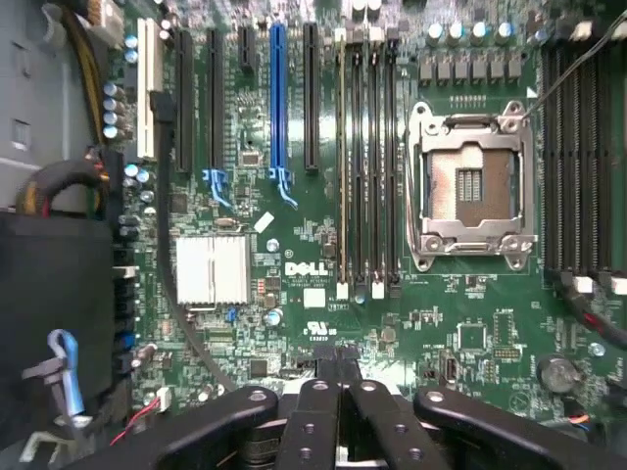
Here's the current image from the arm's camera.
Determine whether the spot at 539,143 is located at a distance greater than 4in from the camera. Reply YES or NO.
YES
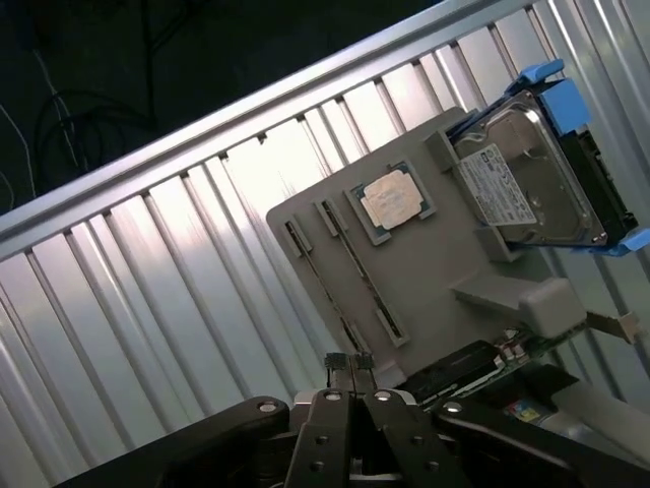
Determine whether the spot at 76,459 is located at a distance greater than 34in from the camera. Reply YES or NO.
NO
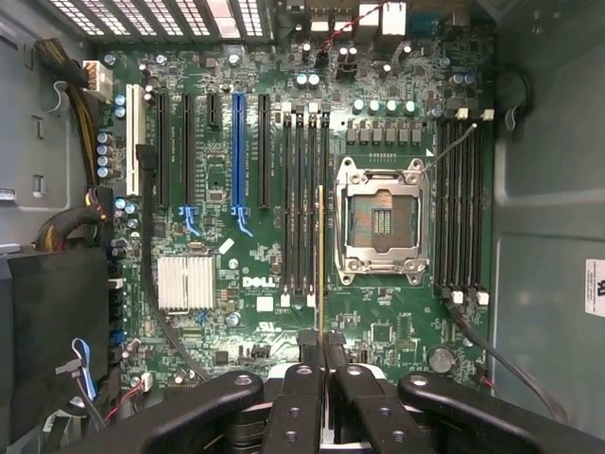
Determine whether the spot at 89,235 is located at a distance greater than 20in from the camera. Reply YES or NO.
NO
